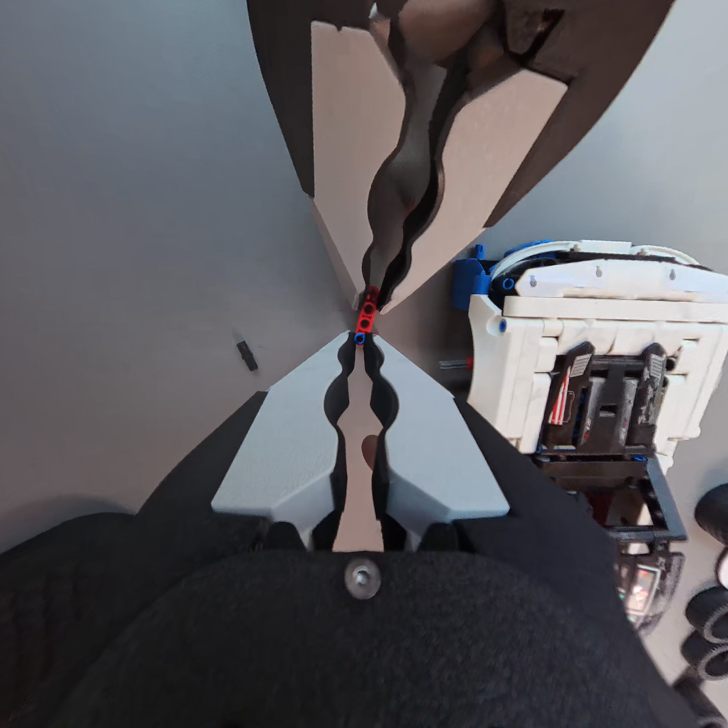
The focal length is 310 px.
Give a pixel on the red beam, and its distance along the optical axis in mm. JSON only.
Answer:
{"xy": [366, 313], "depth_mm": 160}

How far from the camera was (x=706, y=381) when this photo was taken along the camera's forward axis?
0.453ft

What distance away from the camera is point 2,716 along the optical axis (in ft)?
0.66

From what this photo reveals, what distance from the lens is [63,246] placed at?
0.15 meters

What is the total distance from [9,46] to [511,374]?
0.25m

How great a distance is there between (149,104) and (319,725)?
20.4cm

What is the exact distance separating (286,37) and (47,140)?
0.451 ft

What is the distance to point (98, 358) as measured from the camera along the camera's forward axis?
0.16 m

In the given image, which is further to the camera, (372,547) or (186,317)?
(372,547)

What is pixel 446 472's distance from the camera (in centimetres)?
7.1

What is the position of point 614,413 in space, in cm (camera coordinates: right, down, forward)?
(11.2, 2.2, 13.7)

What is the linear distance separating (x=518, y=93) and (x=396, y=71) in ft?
0.10

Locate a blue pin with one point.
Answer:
(359, 338)

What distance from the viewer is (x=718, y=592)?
239 millimetres

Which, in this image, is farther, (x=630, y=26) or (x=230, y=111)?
(x=230, y=111)

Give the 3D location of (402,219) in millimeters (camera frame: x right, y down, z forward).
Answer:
(19, -73, 154)

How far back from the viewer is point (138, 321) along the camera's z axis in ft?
0.52

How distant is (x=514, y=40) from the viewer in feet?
0.23

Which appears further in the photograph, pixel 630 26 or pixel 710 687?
pixel 710 687
